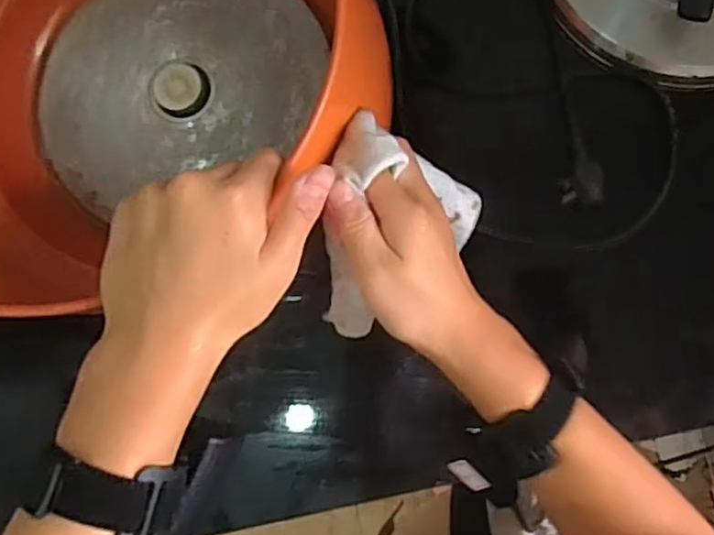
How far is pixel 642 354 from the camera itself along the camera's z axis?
0.525m

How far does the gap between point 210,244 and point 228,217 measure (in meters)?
0.014

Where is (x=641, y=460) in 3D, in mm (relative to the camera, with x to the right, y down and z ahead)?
(155, 106, 339)

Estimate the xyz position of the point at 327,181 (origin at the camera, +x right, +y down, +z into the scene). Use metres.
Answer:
(-0.012, -0.042, 0.325)

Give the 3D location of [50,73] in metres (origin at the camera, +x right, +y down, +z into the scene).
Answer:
(-0.223, -0.150, 0.549)

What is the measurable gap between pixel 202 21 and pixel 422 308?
0.306m

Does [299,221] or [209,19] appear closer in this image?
[299,221]

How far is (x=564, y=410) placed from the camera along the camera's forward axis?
1.129 feet

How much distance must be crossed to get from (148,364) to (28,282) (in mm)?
213

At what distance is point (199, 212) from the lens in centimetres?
32.0

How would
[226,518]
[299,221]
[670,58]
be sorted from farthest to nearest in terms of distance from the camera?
[226,518] > [670,58] > [299,221]

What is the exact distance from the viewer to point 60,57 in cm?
54.4

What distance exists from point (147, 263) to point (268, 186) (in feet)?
0.208

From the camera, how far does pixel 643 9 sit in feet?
1.599

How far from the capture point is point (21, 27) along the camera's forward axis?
54.0cm

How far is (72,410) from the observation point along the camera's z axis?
328 mm

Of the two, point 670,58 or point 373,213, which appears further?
point 670,58

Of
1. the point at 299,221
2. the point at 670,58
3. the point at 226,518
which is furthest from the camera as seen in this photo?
the point at 226,518

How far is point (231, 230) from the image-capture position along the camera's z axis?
0.319 metres

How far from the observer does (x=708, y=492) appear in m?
1.185

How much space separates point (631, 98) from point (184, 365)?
400mm

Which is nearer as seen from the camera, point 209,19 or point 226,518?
point 209,19
